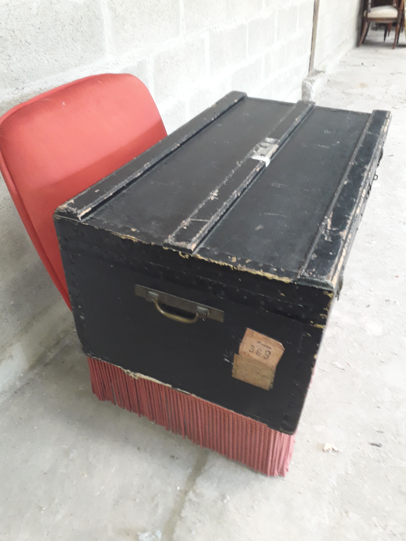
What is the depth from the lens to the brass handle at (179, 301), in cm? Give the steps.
Edge pixels: (135, 294), (223, 321)
Physical span across the line of sight ~ 16.5 cm
Span in pixels = sqrt((223 - 135)**2 + (321 - 294)**2) = 92 px
Focal length ~ 420 px
Depth = focal length * physical span / span in pixels = 420 * 16.5 / 92 = 75.3 cm
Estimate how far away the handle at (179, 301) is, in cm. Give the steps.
Edge pixels: (135, 294), (223, 321)
Physical span across the line of sight ~ 16.4 cm
Span in pixels = sqrt((223 - 135)**2 + (321 - 294)**2) = 92 px
Depth = focal length * physical span / span in pixels = 420 * 16.4 / 92 = 74.9 cm
